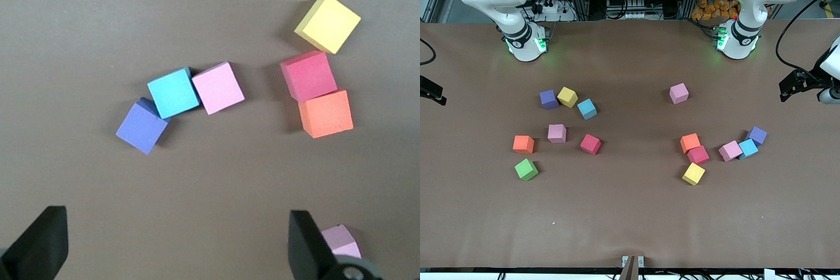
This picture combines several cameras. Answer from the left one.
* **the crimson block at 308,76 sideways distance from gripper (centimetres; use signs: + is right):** 16.6
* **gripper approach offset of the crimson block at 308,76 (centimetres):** 39.6
